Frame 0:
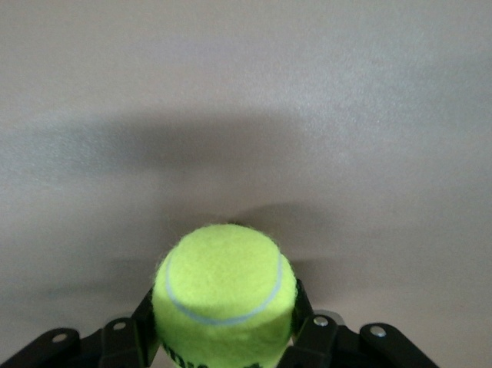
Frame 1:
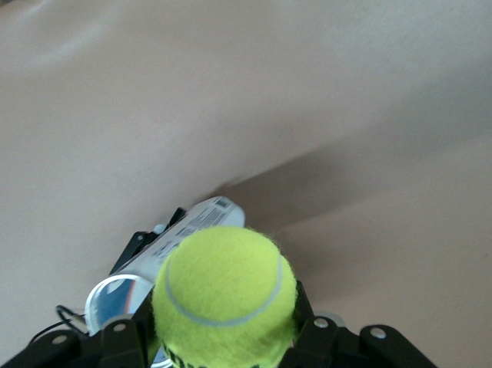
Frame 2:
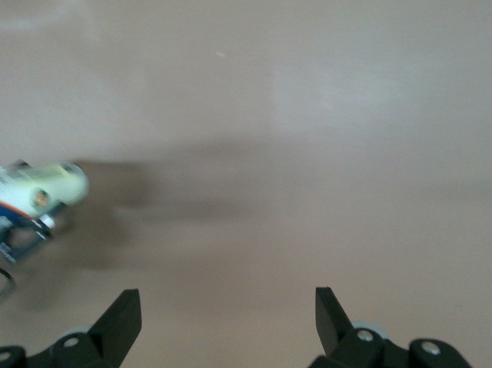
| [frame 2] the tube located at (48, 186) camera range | 16.9in |
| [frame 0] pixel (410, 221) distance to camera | 6.2in |
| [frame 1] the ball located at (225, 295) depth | 4.6in |
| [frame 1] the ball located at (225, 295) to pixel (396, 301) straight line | 13.9in |
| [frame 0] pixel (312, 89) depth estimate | 5.8in |
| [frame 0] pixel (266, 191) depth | 6.2in |
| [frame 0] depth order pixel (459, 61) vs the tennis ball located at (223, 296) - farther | pixel (459, 61) |
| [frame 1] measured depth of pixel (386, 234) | 14.1in |
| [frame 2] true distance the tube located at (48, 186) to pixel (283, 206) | 14.2in |
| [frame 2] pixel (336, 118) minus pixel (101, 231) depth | -3.0in |
